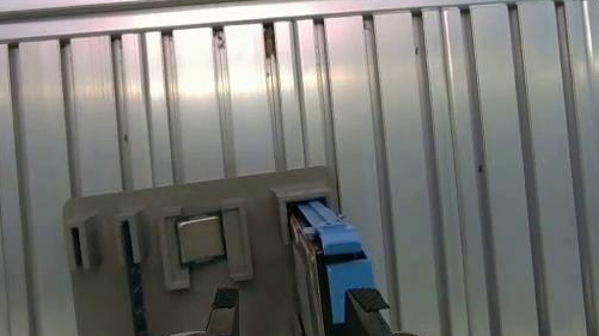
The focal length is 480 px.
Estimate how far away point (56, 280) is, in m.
0.363
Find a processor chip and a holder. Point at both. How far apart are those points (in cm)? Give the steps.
Processor chip: pixel (197, 242), depth ≈ 35.1 cm
Holder: pixel (112, 206), depth ≈ 35.8 cm
Difference in the image plane ≈ 7.0 cm
Depth difference = 35.8 - 35.1 = 0.7 cm
Total distance = √(difference in the image plane² + depth difference²) = √(7.0² + 0.7²) = 7.0 cm
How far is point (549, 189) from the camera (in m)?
0.381
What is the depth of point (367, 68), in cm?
37.9
